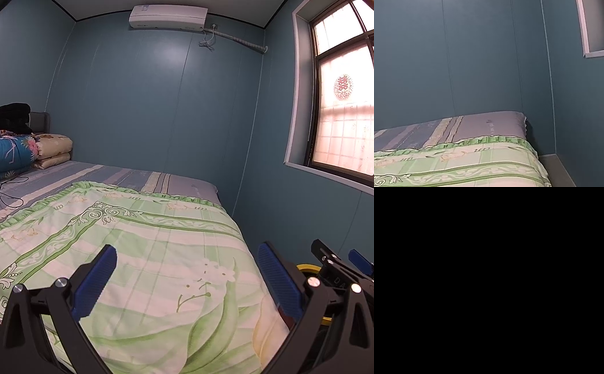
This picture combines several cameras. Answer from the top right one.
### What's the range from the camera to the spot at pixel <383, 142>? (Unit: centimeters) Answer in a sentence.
The spot at pixel <383, 142> appears at a camera distance of 143.4 centimeters.

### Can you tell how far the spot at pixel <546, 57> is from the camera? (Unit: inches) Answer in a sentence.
Seen from the camera, the spot at pixel <546, 57> lies at a depth of 70.8 inches.

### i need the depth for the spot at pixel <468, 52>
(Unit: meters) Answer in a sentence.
From where the picture was taken, the spot at pixel <468, 52> is about 1.843 meters away.

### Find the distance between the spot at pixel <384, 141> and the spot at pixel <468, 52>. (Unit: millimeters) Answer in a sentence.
The spot at pixel <384, 141> and the spot at pixel <468, 52> are 1000 millimeters apart.

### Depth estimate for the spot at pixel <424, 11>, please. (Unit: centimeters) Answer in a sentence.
The spot at pixel <424, 11> sits 182.7 centimeters from the camera.

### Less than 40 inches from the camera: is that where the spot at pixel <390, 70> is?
No.

